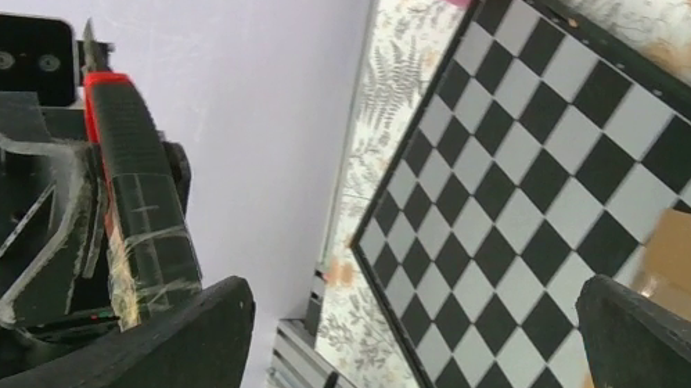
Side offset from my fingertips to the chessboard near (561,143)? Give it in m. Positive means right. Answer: +0.100
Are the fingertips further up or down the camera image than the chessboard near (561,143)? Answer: down
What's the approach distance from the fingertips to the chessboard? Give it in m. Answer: 0.223
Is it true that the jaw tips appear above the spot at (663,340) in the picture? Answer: yes
